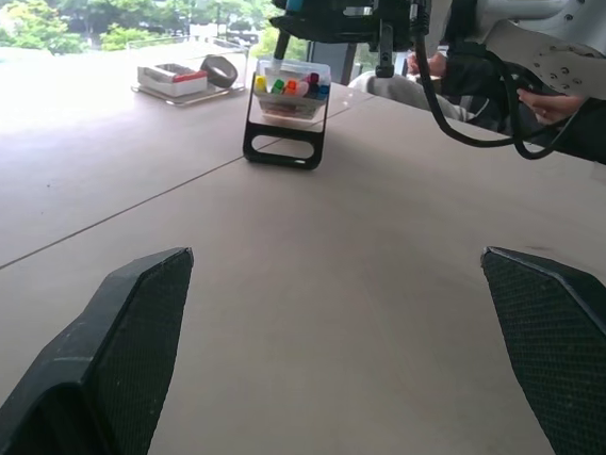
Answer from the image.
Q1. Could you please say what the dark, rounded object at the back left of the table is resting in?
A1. A clear tray.

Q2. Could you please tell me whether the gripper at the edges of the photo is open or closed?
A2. It is open.

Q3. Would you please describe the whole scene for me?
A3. Two dark, textured gripper fingers frame a pale, mostly bare tabletop. Towards the back are a clear container of colourful items with a black handle, a clear tray holding a few things, and part of a robot arm with a black cable. Green trees show through the windows, and someone's hands are partly visible at the upper right.

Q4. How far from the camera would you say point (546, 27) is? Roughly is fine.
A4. Somewhere near 32 centimetres.

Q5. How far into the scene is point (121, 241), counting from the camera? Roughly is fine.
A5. Close to 28 centimetres.

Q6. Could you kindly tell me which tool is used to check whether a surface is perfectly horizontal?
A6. A spirit level.

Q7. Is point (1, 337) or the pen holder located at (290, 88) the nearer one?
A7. Point (1, 337) is closer to the camera.

